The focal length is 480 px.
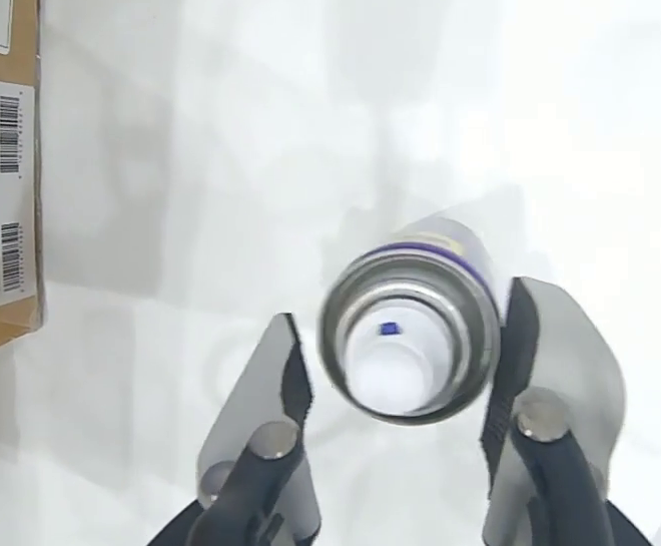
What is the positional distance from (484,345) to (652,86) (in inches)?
5.26

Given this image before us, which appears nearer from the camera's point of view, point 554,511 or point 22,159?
point 554,511

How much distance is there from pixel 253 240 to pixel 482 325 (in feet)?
0.48

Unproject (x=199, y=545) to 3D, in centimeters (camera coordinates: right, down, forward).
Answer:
(-1.9, 4.0, 7.3)

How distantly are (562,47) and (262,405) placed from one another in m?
0.16

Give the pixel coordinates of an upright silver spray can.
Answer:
(451, 248)

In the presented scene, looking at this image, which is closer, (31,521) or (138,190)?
(138,190)

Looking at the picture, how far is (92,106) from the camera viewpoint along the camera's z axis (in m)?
0.24

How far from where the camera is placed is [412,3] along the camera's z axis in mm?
184

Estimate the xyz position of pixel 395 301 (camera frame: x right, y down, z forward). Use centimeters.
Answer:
(1.3, 0.7, 10.2)

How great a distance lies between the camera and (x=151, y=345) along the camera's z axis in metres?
0.27

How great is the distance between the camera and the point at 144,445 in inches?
11.30

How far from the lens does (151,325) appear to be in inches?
10.34

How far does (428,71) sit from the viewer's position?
0.616 ft

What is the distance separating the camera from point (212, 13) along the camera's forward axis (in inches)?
8.32

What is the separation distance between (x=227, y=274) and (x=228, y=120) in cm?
6.9

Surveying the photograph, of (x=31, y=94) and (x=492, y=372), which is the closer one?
(x=492, y=372)

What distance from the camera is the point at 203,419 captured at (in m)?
0.27
